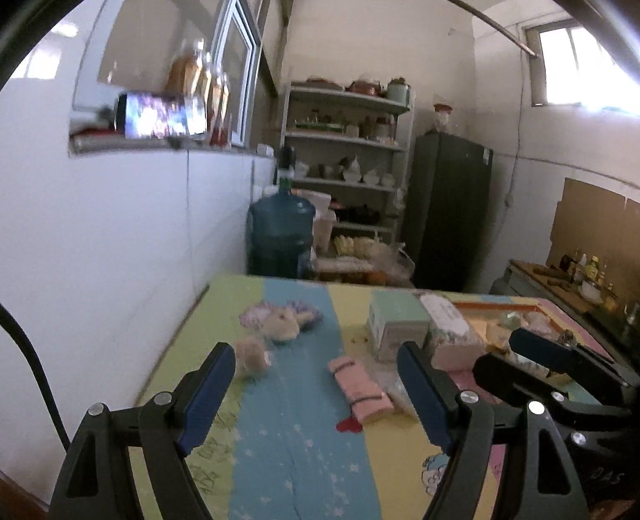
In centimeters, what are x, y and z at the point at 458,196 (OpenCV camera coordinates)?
(110.1, -52.0, 180.3)

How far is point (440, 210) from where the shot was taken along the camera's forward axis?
6.074ft

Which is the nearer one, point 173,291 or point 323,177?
point 173,291

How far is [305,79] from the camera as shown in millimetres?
1885

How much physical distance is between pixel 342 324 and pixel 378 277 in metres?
0.736

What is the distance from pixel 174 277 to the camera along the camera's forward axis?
35.5 centimetres

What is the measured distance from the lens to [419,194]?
79.17 inches

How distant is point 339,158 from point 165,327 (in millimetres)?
2080

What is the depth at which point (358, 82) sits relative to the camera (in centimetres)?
168.8

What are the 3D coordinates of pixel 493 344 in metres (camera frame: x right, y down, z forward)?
(0.283, 0.132, 0.331)

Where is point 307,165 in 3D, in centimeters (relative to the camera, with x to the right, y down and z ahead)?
(-9.6, -74.8, 193.7)

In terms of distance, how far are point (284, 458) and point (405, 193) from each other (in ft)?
6.667

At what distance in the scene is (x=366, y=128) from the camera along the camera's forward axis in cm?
204.8

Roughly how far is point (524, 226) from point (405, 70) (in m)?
1.764

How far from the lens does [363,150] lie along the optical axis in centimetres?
208.8

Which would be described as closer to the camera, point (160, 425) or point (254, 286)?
point (160, 425)

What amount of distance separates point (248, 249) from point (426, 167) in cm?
162.7

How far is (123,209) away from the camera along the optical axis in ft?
0.690

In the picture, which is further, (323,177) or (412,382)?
(323,177)

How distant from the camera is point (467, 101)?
6.489 ft

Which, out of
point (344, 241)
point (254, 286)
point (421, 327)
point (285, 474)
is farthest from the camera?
point (344, 241)

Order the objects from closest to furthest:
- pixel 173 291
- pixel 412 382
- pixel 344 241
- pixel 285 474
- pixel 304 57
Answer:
1. pixel 412 382
2. pixel 285 474
3. pixel 173 291
4. pixel 344 241
5. pixel 304 57

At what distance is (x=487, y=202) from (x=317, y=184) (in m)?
1.474
